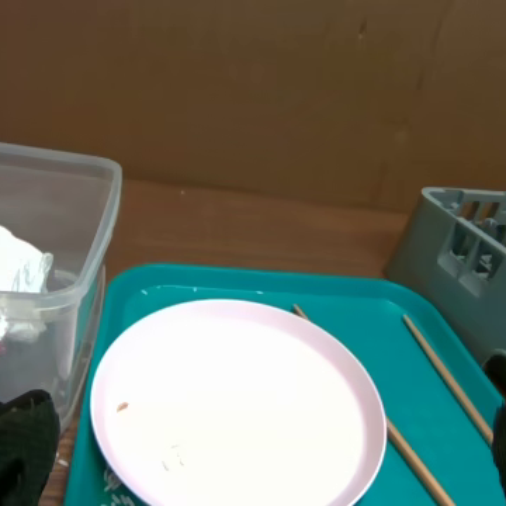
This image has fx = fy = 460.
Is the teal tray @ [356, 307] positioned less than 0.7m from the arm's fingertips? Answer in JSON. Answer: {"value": true}
